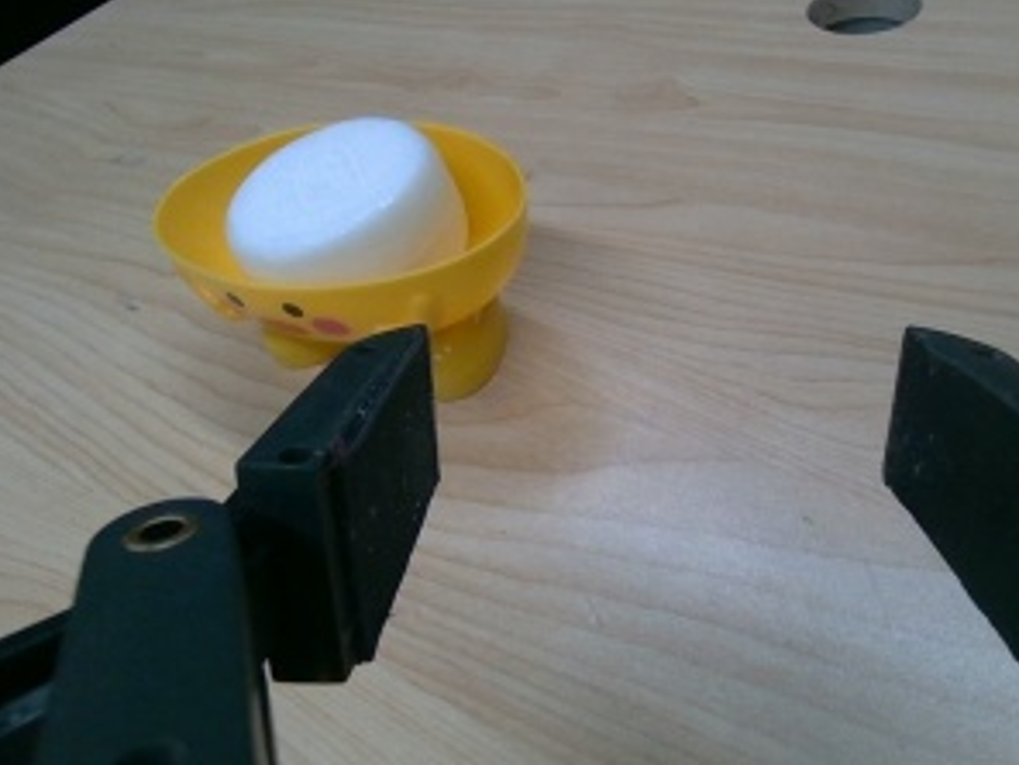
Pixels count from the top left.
Can you estimate how wide the round white soap @ [345, 215] actually is?
Answer:
60 millimeters
